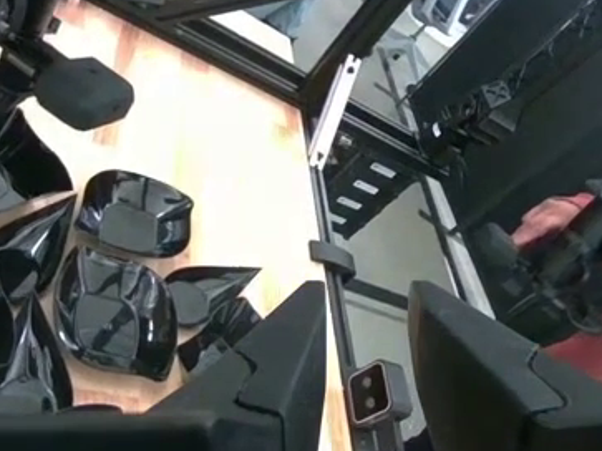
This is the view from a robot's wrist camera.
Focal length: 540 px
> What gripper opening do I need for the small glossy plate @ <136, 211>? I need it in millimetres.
85 mm
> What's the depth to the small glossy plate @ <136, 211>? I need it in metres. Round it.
0.43 m
